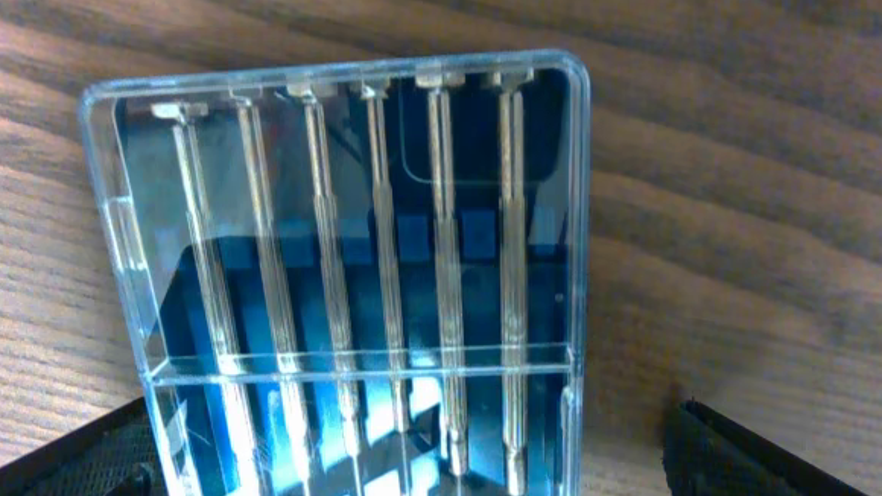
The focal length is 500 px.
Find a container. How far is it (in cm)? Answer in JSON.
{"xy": [342, 203], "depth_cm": 8.3}
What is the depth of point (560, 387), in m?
0.090
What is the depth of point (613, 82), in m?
0.079
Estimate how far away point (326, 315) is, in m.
0.088
